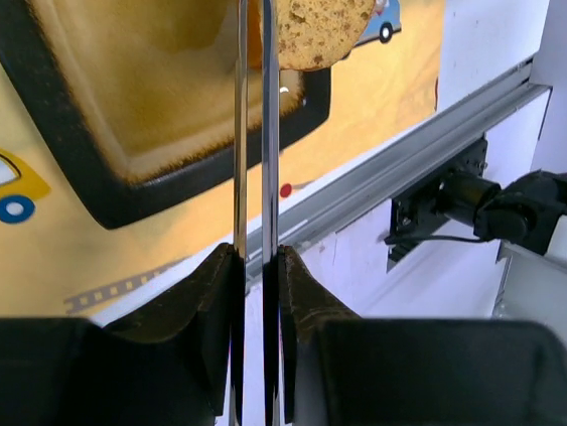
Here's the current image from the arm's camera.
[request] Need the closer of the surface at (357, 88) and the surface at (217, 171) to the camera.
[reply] the surface at (217, 171)
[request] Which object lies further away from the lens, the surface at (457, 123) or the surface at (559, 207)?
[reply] the surface at (457, 123)
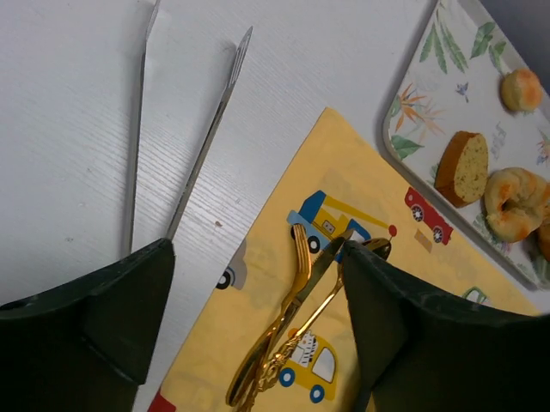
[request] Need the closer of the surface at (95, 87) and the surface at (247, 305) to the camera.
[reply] the surface at (95, 87)
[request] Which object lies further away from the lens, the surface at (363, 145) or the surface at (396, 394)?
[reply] the surface at (363, 145)
